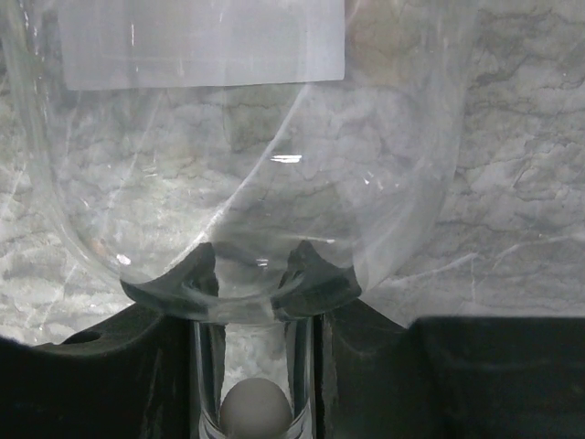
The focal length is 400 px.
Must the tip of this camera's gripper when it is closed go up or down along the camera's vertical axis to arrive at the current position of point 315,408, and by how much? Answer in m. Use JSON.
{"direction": "down", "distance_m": 0.028}

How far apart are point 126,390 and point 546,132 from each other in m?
0.143

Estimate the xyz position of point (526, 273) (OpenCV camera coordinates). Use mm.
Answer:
(86, 20, 149)

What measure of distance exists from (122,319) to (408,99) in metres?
0.108

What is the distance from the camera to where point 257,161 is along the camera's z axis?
14.1 centimetres

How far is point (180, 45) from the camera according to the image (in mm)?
131

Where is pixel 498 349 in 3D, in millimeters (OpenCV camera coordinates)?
(17, 11, 34)

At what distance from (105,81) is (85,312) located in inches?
3.79

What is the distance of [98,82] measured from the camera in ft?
0.447

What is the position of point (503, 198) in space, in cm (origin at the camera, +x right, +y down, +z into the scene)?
(7.4, -0.8, 14.1)

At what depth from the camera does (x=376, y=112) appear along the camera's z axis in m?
0.134

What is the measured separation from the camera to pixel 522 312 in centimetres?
15.4

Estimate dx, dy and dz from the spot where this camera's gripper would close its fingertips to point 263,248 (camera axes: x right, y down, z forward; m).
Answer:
(0.001, -0.007, 0.003)

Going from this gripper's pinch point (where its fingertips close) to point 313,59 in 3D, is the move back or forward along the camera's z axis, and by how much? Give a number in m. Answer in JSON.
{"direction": "back", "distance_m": 0.019}

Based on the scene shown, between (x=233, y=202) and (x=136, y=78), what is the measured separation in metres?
0.055

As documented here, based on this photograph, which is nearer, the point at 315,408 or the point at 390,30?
the point at 315,408

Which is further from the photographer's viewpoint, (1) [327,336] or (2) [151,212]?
(2) [151,212]

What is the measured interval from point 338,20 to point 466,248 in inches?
3.58

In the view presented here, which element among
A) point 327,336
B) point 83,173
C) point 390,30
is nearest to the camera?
point 327,336

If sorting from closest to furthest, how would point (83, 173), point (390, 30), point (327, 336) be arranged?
point (327, 336), point (390, 30), point (83, 173)

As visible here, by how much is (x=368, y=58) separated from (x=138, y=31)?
77 mm

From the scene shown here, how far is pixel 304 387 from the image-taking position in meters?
0.108

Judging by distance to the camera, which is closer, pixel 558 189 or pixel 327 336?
pixel 327 336

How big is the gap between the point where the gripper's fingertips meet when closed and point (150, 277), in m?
0.047

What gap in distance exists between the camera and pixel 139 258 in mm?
156

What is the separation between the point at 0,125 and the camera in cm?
14.4

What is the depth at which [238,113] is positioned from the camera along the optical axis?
0.448 ft
